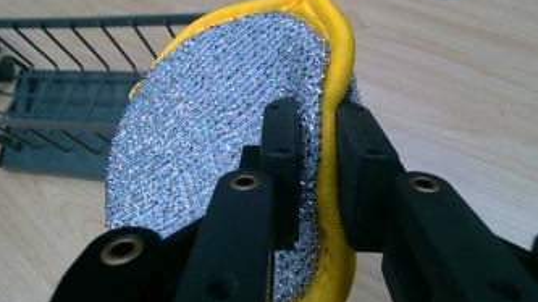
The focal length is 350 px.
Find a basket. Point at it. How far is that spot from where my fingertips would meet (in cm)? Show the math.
Where the fingertips would meet: at (313, 136), depth ≈ 11.2 cm
Basket: at (42, 75), depth ≈ 32.4 cm
Forward = object depth - fingertip depth = 32.4 - 11.2 = 21.2 cm
Right of the fingertips ≈ -23.4 cm
Down from the fingertips ≈ -4.5 cm
Straight-line distance = sqrt(forward^2 + right^2 + down^2) = sqrt(21.2^2 + (-23.4)^2 + (-4.5)^2) = 31.9 cm
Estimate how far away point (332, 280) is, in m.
0.091
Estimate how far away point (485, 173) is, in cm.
25.3
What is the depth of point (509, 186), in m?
0.246
